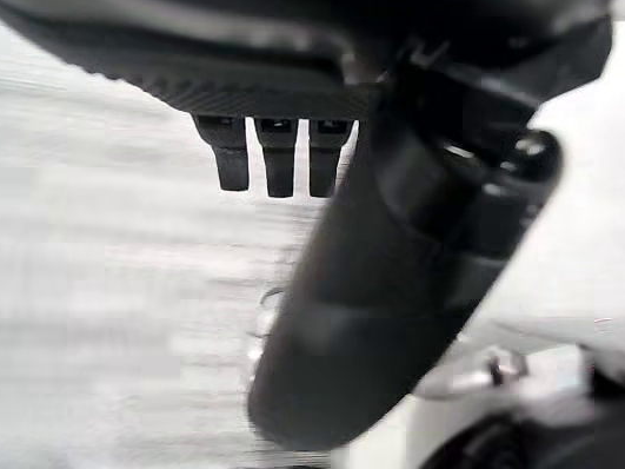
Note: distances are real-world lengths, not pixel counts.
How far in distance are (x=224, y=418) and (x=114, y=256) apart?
1.013 ft

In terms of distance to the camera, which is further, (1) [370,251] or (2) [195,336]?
(2) [195,336]

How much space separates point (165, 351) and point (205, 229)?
0.202 meters

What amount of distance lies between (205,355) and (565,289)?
0.488 meters

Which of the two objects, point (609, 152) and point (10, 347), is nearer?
point (609, 152)

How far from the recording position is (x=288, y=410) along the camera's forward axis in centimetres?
9.3

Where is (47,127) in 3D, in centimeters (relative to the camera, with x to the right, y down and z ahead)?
(-41.7, -16.7, 56.1)

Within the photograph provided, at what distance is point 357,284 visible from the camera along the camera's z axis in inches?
2.67

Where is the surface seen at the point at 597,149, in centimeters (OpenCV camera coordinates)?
(22.2, -6.6, 28.0)

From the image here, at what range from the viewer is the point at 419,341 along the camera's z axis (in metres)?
0.073

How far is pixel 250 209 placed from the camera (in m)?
0.581

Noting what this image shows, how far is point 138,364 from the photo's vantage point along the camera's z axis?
0.555 metres

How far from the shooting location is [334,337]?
0.077 meters

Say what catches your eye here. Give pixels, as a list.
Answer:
- floor (59, 246)

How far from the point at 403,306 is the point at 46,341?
65.4 centimetres

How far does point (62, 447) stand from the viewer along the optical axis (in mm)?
536

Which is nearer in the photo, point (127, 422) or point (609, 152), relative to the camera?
point (609, 152)

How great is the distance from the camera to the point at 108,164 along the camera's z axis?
0.566 m
